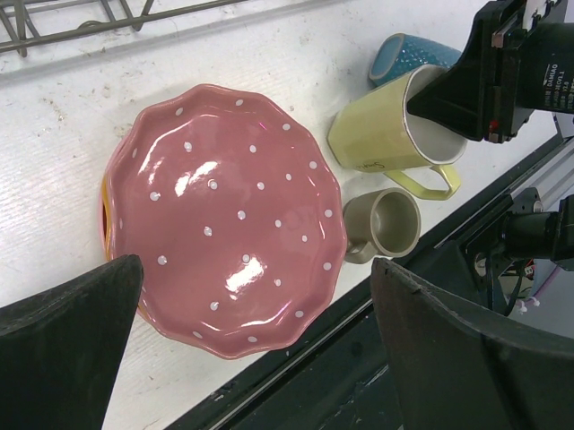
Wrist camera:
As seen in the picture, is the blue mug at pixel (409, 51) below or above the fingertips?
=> above
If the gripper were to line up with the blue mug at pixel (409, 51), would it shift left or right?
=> right
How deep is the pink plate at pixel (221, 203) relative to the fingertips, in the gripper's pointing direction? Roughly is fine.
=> 0.11 metres
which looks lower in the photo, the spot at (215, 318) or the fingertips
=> the spot at (215, 318)
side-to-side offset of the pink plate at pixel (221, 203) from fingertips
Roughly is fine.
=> left: 0.03 metres
